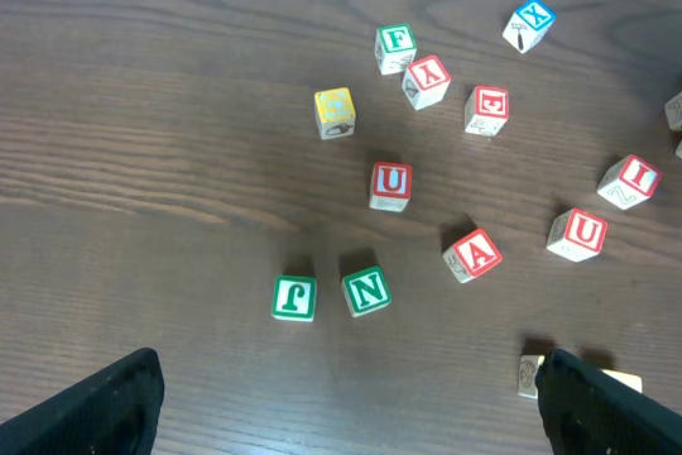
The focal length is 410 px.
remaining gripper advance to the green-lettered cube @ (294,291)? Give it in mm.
180 mm
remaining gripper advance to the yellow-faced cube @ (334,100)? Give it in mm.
292 mm
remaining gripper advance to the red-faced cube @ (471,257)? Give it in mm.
204 mm
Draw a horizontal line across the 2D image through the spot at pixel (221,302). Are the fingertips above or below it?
Below
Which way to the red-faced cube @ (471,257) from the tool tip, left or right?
Right
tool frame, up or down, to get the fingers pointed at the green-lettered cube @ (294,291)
Down
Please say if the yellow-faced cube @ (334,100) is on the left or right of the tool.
Left
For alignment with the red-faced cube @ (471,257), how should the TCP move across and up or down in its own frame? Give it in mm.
Right: 97 mm, down: 87 mm
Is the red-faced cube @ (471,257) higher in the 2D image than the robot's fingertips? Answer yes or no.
Yes
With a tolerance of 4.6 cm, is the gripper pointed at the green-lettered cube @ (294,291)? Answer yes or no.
No
